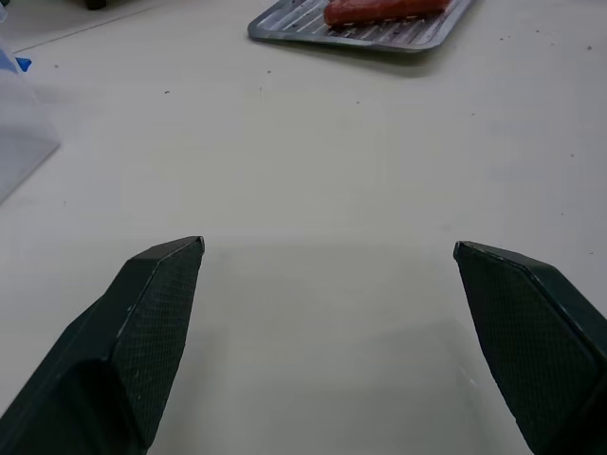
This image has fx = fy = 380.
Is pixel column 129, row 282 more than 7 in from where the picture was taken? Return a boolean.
False
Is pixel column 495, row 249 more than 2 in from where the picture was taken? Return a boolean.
True
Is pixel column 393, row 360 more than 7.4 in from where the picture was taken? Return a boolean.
False
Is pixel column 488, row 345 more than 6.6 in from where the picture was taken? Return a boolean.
False
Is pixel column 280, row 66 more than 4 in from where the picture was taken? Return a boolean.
True
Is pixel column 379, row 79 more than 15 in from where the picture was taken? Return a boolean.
False
